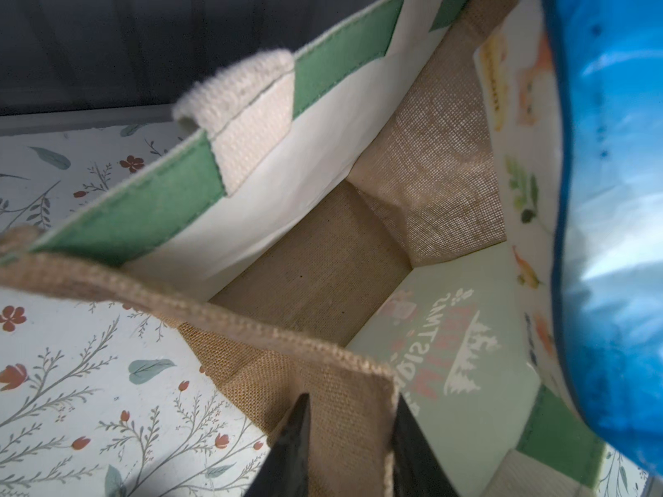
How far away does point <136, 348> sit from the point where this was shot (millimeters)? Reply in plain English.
It's about 244 millimeters away.
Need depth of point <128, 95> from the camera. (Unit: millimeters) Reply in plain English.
About 300 millimeters from the camera.
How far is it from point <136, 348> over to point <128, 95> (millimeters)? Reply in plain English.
It comes to 238 millimeters.
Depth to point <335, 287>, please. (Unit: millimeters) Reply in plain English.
Its depth is about 295 millimeters.
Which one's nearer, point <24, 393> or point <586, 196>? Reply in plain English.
That would be point <586, 196>.
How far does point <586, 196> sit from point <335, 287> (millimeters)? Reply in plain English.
I'd say 243 millimeters.
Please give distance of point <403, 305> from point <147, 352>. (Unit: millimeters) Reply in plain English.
The distance is about 230 millimeters.
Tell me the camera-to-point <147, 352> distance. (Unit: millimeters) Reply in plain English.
I'd say 246 millimeters.
